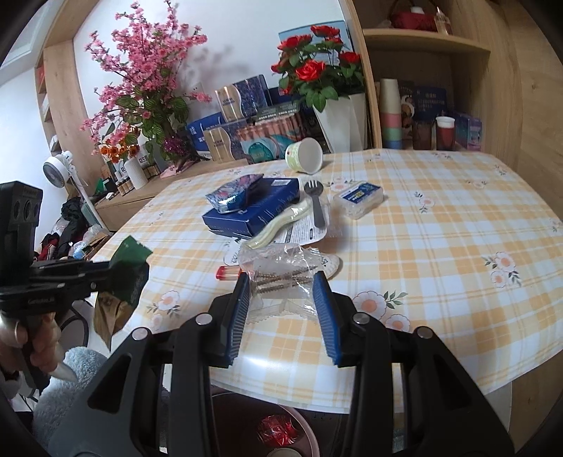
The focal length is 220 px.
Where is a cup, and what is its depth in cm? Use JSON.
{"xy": [303, 156], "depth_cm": 47.4}
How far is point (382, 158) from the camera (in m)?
0.501
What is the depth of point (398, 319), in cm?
18.0
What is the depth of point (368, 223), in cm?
31.2
